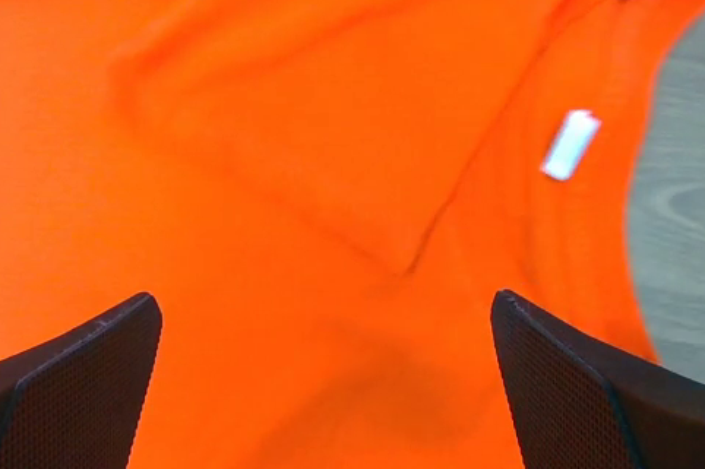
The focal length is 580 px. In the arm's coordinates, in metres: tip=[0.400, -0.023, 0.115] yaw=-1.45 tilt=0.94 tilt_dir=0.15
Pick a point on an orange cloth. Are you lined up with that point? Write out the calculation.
Orange cloth: pixel (264, 101)
Spot straight below the gripper: (342, 291)
Gap right in the picture ≈ -0.032 m
Gap up in the picture ≈ 0.082 m
Picture right, in the arm's axes = (cos(yaw), sin(yaw)) = (cos(-1.45), sin(-1.45)) = (0.121, -0.993)
Picture up, in the arm's axes = (-sin(yaw), cos(yaw)) = (0.993, 0.121)
Move = gap right × picture right + gap up × picture up = -0.032 × (0.121, -0.993) + 0.082 × (0.993, 0.121) = (0.078, 0.042) m
New position = tip + move = (0.400, -0.023) + (0.078, 0.042) = (0.478, 0.019) m
Distance to move = √(0.078² + 0.042²) = 0.089 m
Lined up (within 0.02 m)? 0.089 ≥ 0.02, so no
